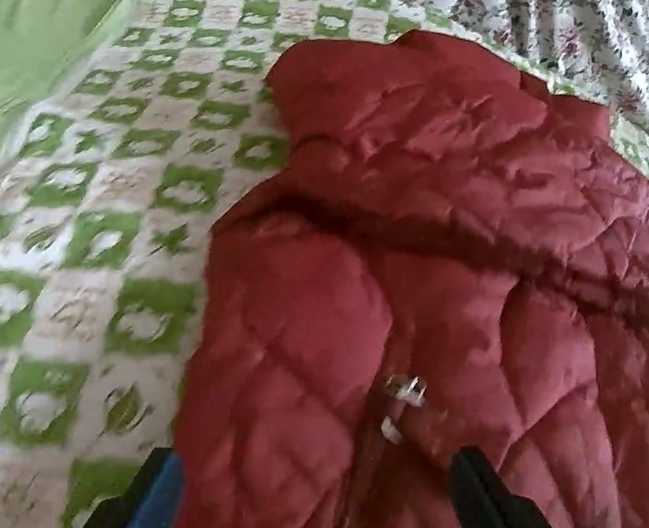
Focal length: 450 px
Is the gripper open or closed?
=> Open.
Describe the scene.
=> A red quilted jacket with a zipper lies on a green and white checked cloth. A plain green fabric is at the upper left, and a floral fabric is at the upper right. Two dark gripper tips show at the bottom edge.
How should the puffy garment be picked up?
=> Gently pinch a fabric fold, avoiding the zipper.
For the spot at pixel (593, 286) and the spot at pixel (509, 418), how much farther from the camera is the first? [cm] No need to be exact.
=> I'd say 5 cm.
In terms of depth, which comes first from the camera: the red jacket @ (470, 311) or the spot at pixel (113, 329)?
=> The spot at pixel (113, 329) is closer to the camera.
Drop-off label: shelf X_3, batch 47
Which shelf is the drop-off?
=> Shelf X_3
